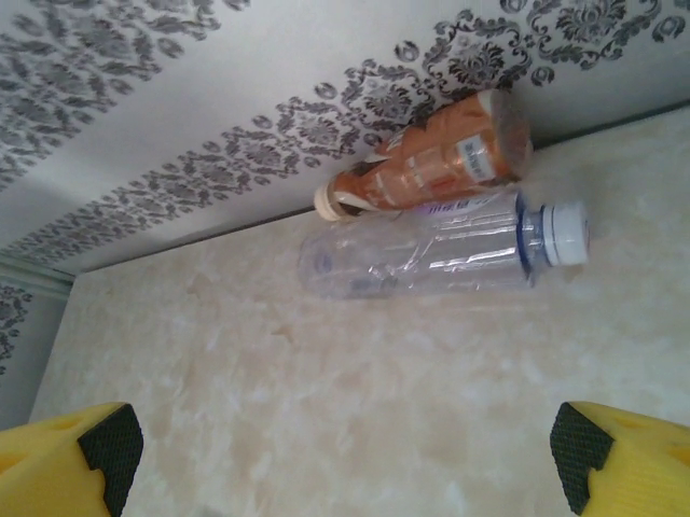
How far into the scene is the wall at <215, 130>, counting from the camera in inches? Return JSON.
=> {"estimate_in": 12.7}
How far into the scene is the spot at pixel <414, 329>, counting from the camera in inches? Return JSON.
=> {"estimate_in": 11.3}
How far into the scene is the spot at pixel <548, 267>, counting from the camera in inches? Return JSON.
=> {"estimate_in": 9.8}
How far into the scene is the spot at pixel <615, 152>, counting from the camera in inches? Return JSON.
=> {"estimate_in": 9.7}
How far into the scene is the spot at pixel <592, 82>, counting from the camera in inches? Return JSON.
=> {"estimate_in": 9.7}
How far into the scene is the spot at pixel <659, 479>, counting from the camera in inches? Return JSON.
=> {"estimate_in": 2.5}
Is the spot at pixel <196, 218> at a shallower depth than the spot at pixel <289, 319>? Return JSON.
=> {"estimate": false}
